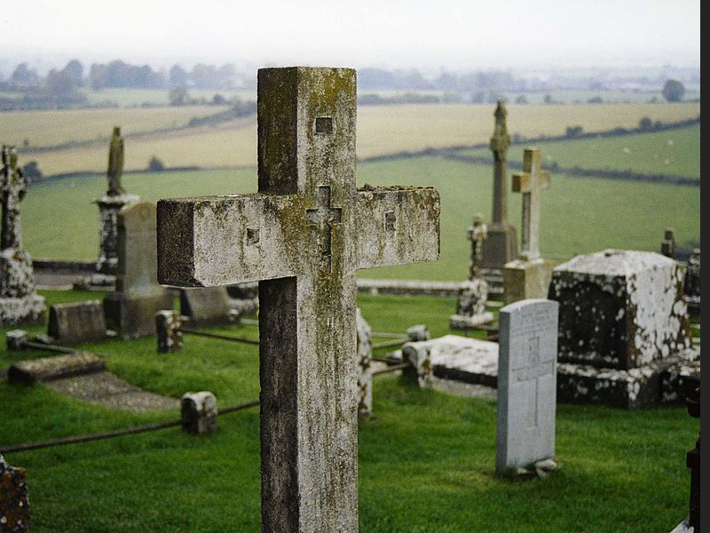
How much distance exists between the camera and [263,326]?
15.6 ft

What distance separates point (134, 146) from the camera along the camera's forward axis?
41209 millimetres

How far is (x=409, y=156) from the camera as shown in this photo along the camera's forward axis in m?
42.0

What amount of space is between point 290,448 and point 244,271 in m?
0.83

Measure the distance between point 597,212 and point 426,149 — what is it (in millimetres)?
8115

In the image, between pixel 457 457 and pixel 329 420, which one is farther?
pixel 457 457

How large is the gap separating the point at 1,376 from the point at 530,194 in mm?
7986

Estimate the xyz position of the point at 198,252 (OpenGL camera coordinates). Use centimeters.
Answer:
(-64, 6, -435)

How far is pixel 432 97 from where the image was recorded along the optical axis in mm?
45326

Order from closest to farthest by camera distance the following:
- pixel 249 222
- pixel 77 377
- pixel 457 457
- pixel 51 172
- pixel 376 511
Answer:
pixel 249 222, pixel 376 511, pixel 457 457, pixel 77 377, pixel 51 172

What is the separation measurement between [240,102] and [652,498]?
37879 mm

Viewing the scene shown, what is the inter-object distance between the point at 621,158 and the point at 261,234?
126 ft

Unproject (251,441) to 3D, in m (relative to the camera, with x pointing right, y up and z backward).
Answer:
(-0.96, -1.64, -9.93)

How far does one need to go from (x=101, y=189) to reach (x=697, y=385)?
31.0m

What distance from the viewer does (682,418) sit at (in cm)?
1082

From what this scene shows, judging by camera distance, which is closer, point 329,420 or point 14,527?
point 329,420

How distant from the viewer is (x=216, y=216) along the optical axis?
440cm

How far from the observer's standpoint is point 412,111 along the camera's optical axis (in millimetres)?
44033

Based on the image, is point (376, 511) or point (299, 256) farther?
point (376, 511)

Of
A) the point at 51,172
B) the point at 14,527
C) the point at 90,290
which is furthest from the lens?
the point at 51,172

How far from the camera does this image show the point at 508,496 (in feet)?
27.3

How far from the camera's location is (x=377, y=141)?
42.1 meters

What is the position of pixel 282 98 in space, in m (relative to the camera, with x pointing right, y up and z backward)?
(-0.31, 0.72, -4.57)
